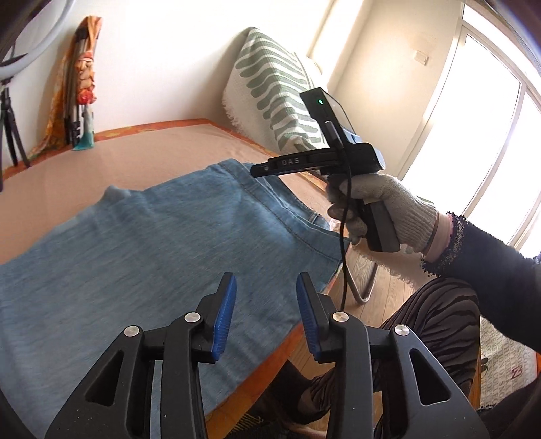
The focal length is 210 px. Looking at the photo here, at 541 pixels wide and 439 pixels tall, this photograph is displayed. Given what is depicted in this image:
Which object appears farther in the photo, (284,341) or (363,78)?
(363,78)

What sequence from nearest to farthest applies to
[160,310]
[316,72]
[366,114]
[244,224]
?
1. [160,310]
2. [244,224]
3. [316,72]
4. [366,114]

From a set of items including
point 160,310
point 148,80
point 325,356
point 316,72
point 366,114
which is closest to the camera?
point 325,356

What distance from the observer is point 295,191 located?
17.40 inches

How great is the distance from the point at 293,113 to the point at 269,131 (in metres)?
0.10

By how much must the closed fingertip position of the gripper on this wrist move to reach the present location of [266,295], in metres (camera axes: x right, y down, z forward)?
(0.000, 0.035, 0.069)

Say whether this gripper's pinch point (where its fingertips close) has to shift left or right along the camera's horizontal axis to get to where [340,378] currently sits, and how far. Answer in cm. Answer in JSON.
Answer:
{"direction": "right", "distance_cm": 2.2}

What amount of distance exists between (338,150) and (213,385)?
0.802 ft

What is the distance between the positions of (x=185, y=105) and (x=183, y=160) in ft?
1.08

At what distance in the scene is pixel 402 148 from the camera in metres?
1.10

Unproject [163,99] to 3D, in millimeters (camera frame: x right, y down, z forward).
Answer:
(-308, -374, 488)

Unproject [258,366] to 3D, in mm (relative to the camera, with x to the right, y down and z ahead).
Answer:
(-7, 130, 158)

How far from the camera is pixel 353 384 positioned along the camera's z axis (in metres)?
0.04

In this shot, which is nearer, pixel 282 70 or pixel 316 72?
pixel 282 70

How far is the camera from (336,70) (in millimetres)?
993

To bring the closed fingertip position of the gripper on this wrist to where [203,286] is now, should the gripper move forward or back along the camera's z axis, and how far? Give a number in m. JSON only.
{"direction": "forward", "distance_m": 0.062}

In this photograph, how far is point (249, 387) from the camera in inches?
5.57

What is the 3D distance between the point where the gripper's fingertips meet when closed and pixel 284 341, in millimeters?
93

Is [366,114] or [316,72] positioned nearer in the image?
[316,72]

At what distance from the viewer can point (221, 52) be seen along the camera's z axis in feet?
1.69

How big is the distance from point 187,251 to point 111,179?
20.6 centimetres

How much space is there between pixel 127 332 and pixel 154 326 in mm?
107

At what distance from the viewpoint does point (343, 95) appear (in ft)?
3.70

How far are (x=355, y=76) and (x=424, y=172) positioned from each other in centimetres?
82.5

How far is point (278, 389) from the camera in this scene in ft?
1.11

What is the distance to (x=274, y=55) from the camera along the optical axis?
21.84 inches

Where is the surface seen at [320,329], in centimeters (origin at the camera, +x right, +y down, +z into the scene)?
(2.0, 4.0, 7.0)
